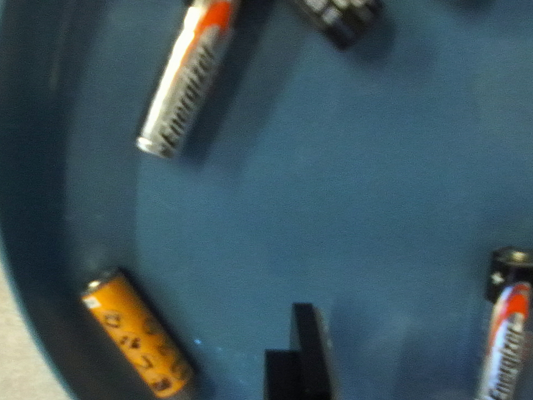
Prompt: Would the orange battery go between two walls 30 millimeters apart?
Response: yep

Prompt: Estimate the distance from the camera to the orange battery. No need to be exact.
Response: Close to 175 millimeters.

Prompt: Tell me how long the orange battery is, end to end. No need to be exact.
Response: Somewhere around 44 millimeters.

